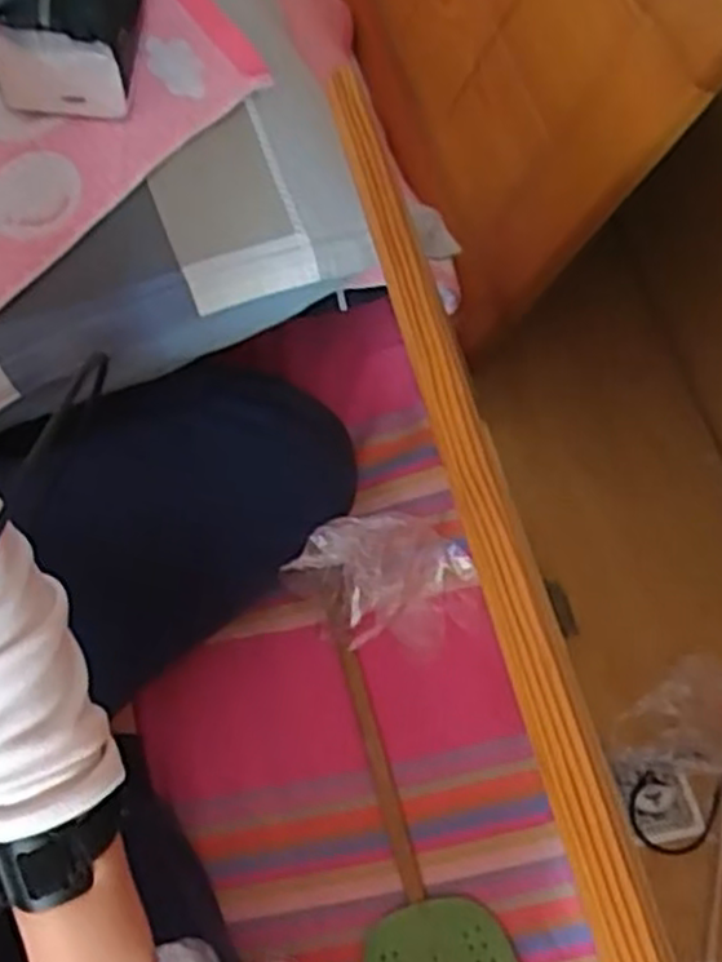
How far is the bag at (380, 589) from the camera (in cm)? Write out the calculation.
Edges: (285, 577), (477, 577)
Real size ~ 13.9 cm
Size in pixels = 477 - 285 = 192 px
Focal length ~ 910 px
Distance from the camera = focal length * real size / size in pixels = 910 * 13.9 / 192 = 65.9 cm
